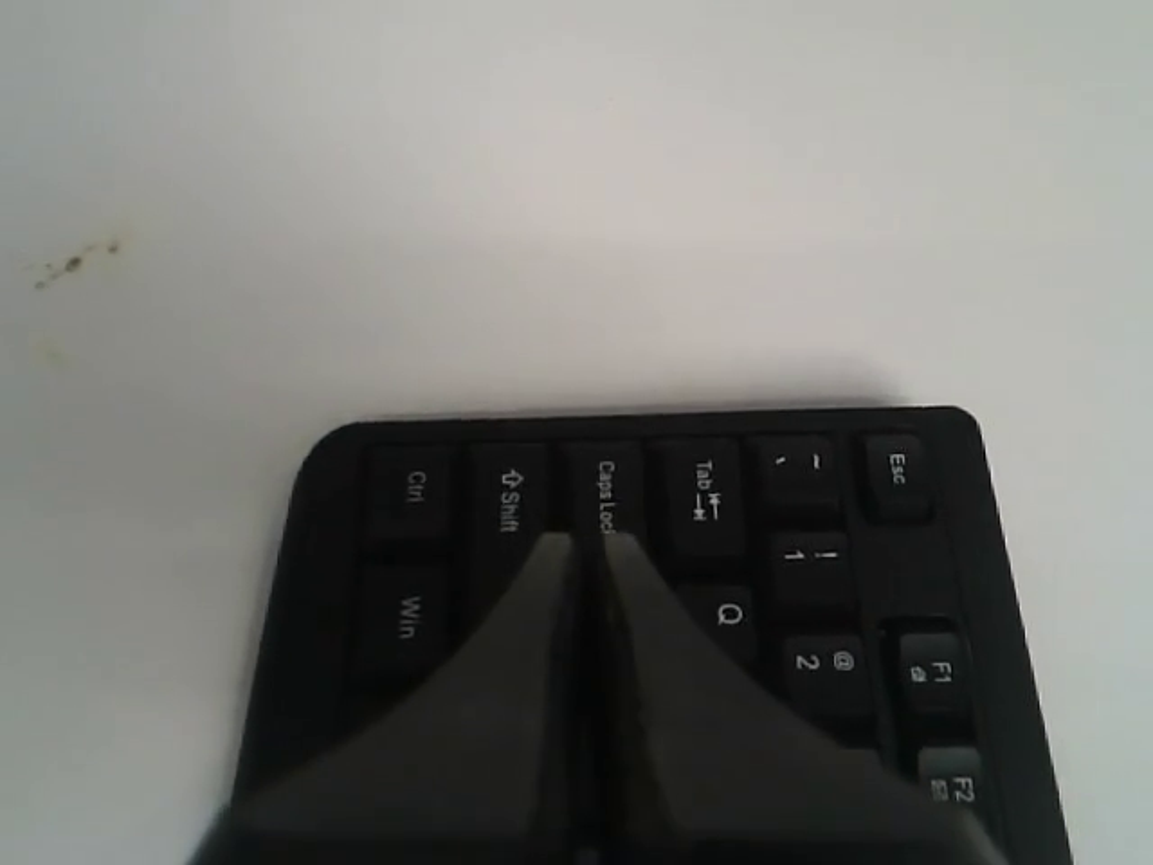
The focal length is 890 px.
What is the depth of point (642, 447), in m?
0.177
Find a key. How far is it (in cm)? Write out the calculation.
Position in the image: (698, 467)
Edge pixels: (697, 441), (705, 559)
Span in the image = sqrt((705 - 697)^2 + (559 - 441)^2) = 118 px
True span: about 2.4 cm
Depth = focal length * true span / span in the image = 890 * 2.4 / 118 = 18.1 cm
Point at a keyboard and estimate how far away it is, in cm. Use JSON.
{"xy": [826, 541], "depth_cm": 16.6}
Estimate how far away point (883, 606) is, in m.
0.164
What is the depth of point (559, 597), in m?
0.095
